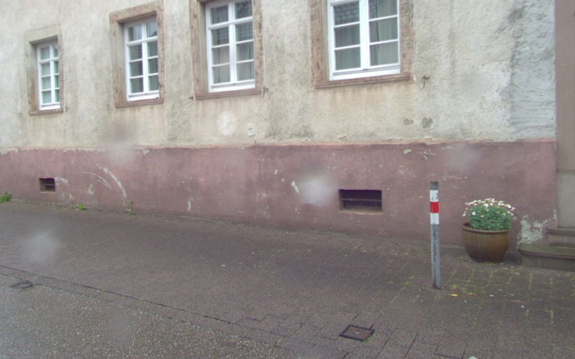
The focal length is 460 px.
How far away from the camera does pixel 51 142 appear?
9323 millimetres

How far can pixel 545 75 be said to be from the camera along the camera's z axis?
5177 mm

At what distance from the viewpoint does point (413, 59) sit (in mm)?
5773

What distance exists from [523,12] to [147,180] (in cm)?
597

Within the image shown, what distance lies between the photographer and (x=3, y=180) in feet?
33.6

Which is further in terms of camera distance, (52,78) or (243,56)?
(52,78)

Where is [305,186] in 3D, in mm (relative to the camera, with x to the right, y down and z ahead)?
(240, 88, 6486)

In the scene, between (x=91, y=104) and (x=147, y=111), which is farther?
(x=91, y=104)

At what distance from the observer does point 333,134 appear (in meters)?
6.30

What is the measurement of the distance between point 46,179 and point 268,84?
5.69m

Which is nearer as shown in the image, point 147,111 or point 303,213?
point 303,213

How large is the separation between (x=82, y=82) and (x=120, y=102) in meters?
1.18

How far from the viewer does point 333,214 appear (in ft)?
21.0

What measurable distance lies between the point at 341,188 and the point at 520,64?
2.45 meters

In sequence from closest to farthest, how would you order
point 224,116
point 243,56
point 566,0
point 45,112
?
point 566,0 → point 224,116 → point 243,56 → point 45,112

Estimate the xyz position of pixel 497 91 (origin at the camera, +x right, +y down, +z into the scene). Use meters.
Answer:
(2.30, -0.96, 5.38)

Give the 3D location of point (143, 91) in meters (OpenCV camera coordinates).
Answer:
(-2.85, -1.69, 8.84)

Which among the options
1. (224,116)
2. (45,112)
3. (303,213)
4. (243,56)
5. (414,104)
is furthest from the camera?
(45,112)

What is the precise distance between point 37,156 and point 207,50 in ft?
16.0

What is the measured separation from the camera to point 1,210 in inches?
367

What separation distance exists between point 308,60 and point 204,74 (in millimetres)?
1910

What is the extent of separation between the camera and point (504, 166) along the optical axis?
5.38m

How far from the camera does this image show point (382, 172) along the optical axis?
597cm
